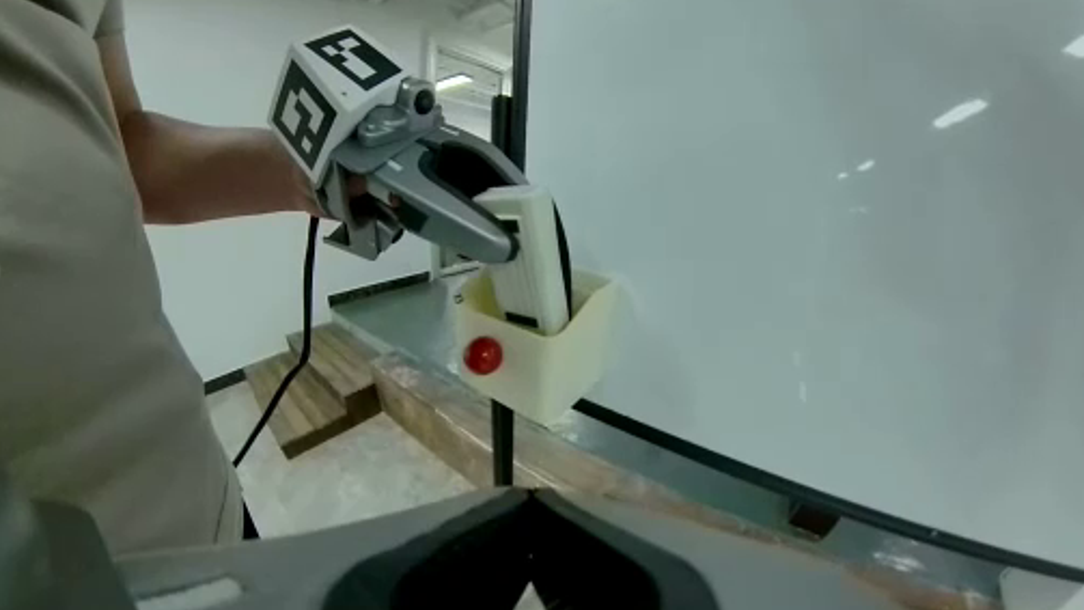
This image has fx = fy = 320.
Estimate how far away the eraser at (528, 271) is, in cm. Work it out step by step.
Physical size ≈ 9.7 cm
Edges: (517, 187), (537, 328)
Size in pixels = √((537 - 517)² + (328 - 187)²) = 142 px
Distance = focal length · physical size / size in pixels = 320 · 9.7 / 142 = 21.9 cm
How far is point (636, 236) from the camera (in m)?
0.266
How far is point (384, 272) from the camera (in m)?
2.367
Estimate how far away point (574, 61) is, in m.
0.244
